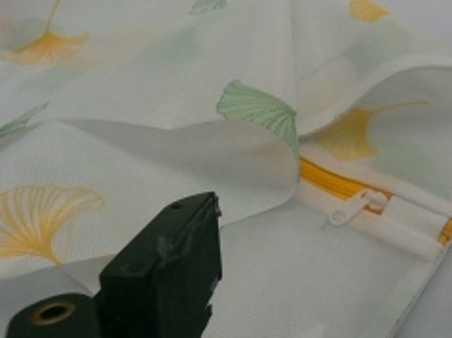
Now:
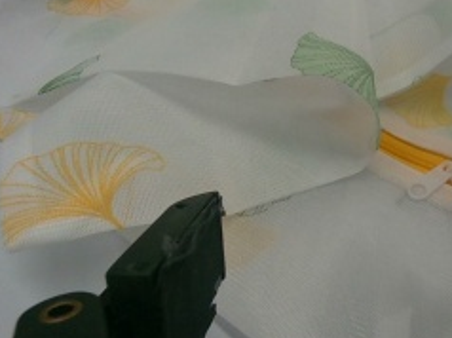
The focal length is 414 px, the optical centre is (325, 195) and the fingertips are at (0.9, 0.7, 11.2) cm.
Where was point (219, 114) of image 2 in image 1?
[155, 155]
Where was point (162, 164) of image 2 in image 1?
[102, 203]
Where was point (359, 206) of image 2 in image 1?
[285, 233]
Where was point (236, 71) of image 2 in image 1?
[170, 116]
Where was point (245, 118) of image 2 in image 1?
[180, 159]
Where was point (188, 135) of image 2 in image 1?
[126, 176]
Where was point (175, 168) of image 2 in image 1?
[114, 206]
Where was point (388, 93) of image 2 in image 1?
[314, 129]
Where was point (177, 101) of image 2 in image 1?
[115, 145]
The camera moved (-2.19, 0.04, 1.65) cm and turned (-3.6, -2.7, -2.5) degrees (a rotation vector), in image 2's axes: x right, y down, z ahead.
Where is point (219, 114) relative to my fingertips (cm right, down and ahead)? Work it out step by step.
In image 1: (155, 155)
Lens distortion: small
Corrected for the turn = (155, 155) rotated by (3.6, 2.7, 2.5) degrees = (178, 123)
Shift in x = 178 - 219 = -41 px
Pixels from centre = 178 - 325 = -147 px
Depth = (focal length · move right - pixels from centre · move ahead) / shift = (414 · (-2.19) - (-147) · 1.65) / (-41) = (-906.66 - (-242.55)) / (-41) = -664.11 / (-41) = 16.2 cm
Right of the camera = (x - centre x) · depth / focal length = (219 - 325) · 16.2 / 414 = -4.1 cm
Down from the camera = (y - centre y) · depth / focal length = (114 - 195) · 16.2 / 414 = -3.2 cm
From the fingertips = (right, down, depth) - fingertips = (-4.1, -3.2, 16.2) - (0.9, 0.7, 11.2) = (-5.0, -3.9, 5.0) cm
Between the fingers? no
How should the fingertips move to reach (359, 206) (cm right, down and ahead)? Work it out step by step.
In image 1: (285, 233)
Lens distortion: small
Corrected for the turn = (285, 233) rotated by (3.6, 2.7, 2.5) degrees = (304, 205)
Shift in x = 304 - 359 = -55 px
Pixels from centre = 304 - 325 = -21 px
Depth = (focal length · move right - pixels from centre · move ahead) / shift = (414 · (-2.19) - (-21) · 1.65) / (-55) = (-906.66 - (-34.65)) / (-55) = -872.01 / (-55) = 15.9 cm
Right of the camera = (x - centre x) · depth / focal length = (359 - 325) · 15.9 / 414 = 1.3 cm
Down from the camera = (y - centre y) · depth / focal length = (206 - 195) · 15.9 / 414 = 0.4 cm
From the fingertips = (right, down, depth) - fingertips = (1.3, 0.4, 15.9) - (0.9, 0.7, 11.2) = (0.4, -0.3, 4.7) cm
Between the fingers? no
